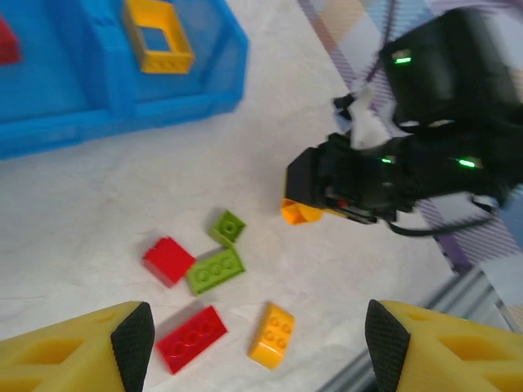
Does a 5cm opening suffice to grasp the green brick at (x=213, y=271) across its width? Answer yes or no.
yes
